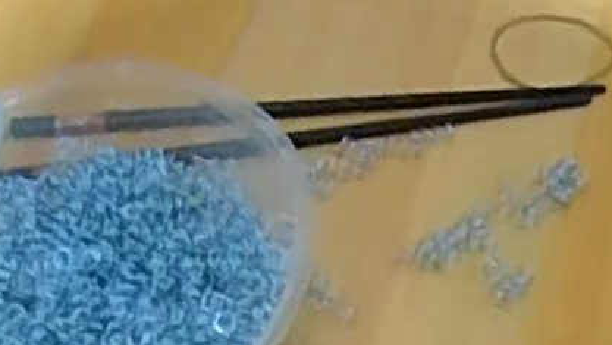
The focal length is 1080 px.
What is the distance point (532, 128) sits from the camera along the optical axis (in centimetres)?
42.1

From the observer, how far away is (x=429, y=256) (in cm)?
38.5

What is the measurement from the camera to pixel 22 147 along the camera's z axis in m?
0.436

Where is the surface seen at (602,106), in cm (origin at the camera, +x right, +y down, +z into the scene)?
(11.8, -2.6, 42.7)

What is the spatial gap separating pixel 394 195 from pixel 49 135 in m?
0.142

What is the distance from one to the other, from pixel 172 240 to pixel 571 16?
20.1cm

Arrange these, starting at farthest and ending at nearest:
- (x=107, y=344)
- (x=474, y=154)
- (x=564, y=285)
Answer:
(x=474, y=154) > (x=564, y=285) > (x=107, y=344)

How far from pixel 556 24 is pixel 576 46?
0.60 inches

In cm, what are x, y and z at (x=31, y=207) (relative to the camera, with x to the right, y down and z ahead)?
(-9.6, 1.2, 37.7)

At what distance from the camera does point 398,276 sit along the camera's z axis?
0.383 m

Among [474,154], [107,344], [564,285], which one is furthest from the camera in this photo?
[474,154]

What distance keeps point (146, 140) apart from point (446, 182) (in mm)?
122

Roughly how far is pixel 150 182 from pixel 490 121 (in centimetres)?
13.7

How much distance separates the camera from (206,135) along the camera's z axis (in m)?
0.427

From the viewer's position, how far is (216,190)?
383 millimetres

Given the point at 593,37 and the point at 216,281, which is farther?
the point at 593,37

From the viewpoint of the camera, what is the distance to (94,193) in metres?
0.383

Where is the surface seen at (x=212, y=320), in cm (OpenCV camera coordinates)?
(-2.9, 4.6, 34.0)

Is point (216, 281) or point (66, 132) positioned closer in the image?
point (216, 281)

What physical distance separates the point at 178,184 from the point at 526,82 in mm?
150

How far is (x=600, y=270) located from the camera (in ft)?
1.245

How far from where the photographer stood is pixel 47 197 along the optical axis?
15.00 inches
